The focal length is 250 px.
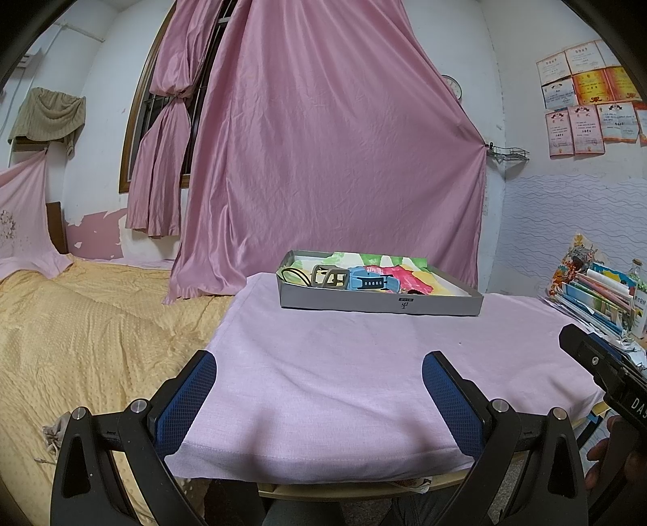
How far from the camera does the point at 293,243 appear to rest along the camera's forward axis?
114.4 cm

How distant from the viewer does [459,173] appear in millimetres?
1115

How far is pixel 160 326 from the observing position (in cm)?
73.6

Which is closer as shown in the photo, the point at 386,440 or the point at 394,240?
the point at 386,440

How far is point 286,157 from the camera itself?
3.515 ft

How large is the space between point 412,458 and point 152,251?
1.727m

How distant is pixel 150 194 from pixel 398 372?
1624 millimetres

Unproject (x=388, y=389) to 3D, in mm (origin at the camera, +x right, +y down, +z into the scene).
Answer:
(62, 96, 202)

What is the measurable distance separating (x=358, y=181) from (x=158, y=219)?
1161 mm

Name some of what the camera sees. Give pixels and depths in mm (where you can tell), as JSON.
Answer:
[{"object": "table", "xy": [364, 364], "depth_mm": 237}, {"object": "olive watch", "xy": [330, 277]}, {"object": "dark looped band", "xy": [293, 275]}, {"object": "grey tray", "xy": [380, 302], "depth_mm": 348}, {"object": "blue watch", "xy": [370, 282], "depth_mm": 381}]

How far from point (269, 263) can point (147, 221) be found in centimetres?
90.9

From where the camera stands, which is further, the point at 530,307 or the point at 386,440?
the point at 530,307

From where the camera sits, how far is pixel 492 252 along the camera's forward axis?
1.325 m

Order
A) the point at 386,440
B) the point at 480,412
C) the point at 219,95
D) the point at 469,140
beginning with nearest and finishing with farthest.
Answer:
the point at 480,412 < the point at 386,440 < the point at 219,95 < the point at 469,140

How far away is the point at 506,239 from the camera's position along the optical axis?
1.222 m

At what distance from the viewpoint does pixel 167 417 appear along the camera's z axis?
0.061m

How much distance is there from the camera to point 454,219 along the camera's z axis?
1.155 meters

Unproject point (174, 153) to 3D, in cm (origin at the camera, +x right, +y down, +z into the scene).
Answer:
(-88.7, -78.5, 118.3)
